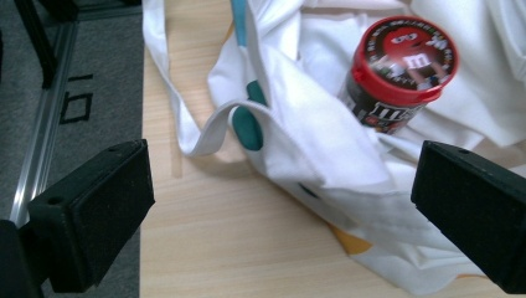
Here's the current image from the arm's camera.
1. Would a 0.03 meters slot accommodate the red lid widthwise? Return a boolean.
false
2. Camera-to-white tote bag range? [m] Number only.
0.165
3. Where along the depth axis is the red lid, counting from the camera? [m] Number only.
0.176
